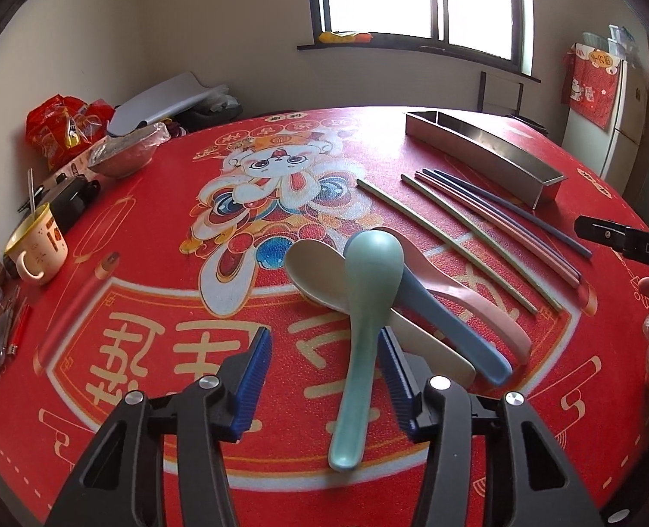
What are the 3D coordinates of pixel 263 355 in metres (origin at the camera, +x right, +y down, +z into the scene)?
(-0.025, 0.038, 0.102)

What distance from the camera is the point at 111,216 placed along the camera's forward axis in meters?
0.308

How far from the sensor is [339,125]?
46.6 cm

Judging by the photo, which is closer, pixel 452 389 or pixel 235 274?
pixel 452 389

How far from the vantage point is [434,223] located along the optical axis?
234 millimetres

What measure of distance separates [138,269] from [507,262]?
0.347 metres

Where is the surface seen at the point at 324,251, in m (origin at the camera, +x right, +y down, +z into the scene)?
(0.000, -0.008, 0.181)

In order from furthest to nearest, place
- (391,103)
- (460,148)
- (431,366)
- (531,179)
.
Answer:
(391,103) > (460,148) > (531,179) > (431,366)

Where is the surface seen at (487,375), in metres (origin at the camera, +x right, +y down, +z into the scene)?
(0.094, 0.064, 0.122)

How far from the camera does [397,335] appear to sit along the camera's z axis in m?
0.141

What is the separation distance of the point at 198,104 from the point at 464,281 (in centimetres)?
114.7

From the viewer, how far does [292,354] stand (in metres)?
0.154

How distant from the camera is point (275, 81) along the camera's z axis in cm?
105.5

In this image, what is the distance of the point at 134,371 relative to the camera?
0.143 meters

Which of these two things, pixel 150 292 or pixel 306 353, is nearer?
pixel 306 353

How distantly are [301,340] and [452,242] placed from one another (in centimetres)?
14.6

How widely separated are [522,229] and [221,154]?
1.486 ft

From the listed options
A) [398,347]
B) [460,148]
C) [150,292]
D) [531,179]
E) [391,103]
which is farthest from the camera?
[391,103]

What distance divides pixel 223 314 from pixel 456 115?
2.257ft

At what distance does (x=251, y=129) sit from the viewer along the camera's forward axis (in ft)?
1.645

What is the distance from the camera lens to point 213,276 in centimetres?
20.5

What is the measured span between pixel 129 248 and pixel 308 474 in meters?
0.285
